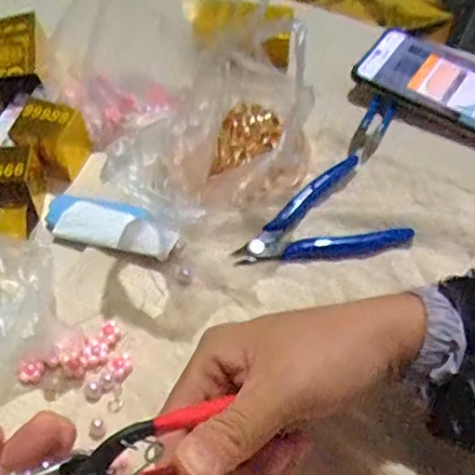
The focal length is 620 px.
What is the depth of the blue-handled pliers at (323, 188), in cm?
43.1
